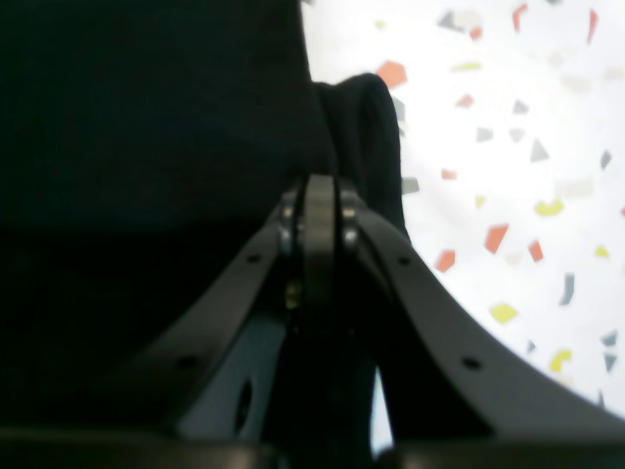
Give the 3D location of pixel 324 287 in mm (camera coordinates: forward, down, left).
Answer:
(96, 14, -3)

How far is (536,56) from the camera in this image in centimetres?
14.6

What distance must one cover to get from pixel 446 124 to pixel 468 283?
6.9 centimetres

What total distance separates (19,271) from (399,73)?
0.17 meters

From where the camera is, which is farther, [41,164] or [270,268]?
[41,164]

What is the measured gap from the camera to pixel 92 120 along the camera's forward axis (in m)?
0.13

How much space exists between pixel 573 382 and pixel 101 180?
0.705 feet

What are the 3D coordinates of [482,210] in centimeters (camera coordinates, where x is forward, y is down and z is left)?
(15.0, -1.1, -7.3)

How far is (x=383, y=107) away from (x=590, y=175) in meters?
0.10

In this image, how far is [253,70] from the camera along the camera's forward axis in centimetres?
13.2

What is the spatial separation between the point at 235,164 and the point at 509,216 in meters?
0.12

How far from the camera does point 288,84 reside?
0.13 metres

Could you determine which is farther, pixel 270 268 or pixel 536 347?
pixel 536 347

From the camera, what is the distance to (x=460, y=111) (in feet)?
0.48

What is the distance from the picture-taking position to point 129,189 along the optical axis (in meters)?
0.14

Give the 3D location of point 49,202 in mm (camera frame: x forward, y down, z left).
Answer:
(135, -12, 97)

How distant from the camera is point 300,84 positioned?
13.1 centimetres

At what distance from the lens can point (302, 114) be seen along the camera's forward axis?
0.13 m

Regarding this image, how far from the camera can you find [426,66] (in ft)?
0.48

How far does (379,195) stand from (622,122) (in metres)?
0.11

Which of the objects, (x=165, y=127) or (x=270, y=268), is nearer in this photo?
(x=270, y=268)
